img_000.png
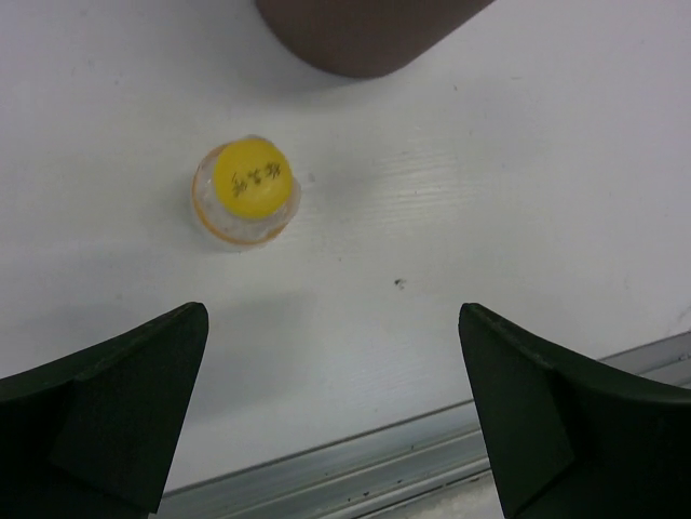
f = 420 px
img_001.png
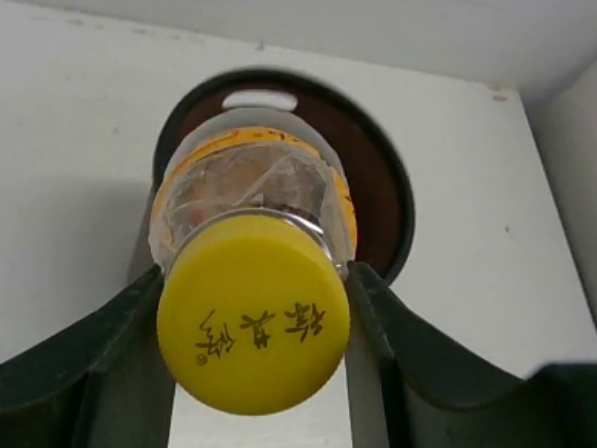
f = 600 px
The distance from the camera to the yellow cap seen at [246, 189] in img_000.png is 16.8 centimetres.
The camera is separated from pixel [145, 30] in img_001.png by 71.8 centimetres.
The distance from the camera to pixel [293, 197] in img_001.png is 12.5 centimetres.
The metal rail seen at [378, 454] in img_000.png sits 34.8 centimetres from the camera.
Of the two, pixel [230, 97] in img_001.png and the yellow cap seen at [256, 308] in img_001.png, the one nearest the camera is the yellow cap seen at [256, 308] in img_001.png.
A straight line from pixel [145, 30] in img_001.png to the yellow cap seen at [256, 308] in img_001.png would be 69.2 centimetres long.
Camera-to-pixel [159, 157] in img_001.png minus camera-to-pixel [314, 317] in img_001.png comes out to 27.8 centimetres.
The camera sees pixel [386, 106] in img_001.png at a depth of 82.5 centimetres.
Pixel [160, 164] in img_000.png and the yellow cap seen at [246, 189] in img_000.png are 15.4 centimetres apart.
